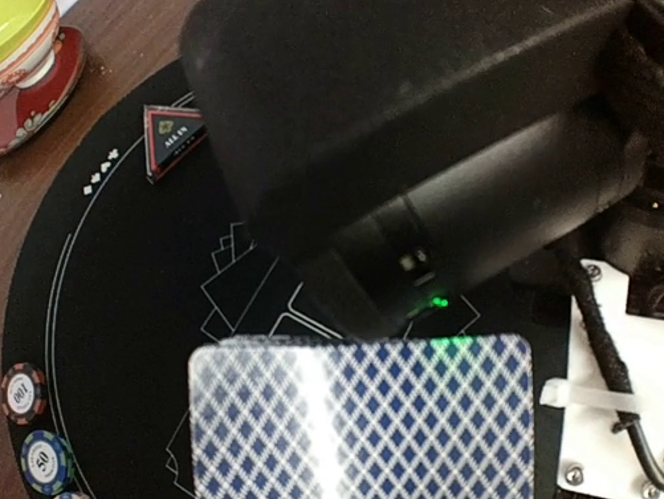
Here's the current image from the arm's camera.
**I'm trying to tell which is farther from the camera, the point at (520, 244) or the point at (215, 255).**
point at (215, 255)

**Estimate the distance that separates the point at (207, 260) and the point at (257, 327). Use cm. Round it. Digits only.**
5

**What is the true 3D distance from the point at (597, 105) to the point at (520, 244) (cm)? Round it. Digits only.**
3

